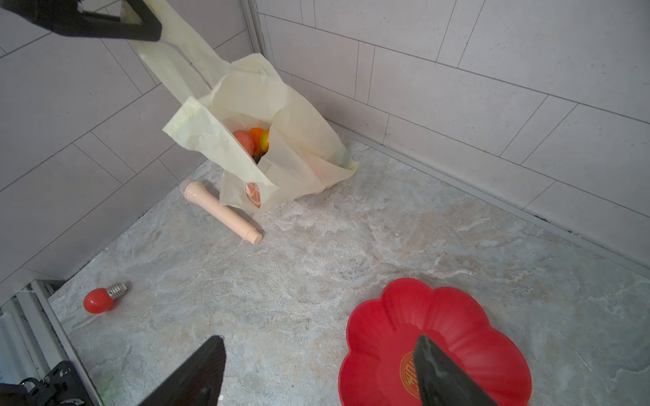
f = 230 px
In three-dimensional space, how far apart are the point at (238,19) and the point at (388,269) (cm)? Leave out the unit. 64.7
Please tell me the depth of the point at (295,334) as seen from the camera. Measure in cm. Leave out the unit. 40.0
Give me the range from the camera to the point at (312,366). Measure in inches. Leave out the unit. 14.8
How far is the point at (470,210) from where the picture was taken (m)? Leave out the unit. 0.473
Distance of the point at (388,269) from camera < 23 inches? yes
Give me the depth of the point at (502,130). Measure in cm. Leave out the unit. 39.8
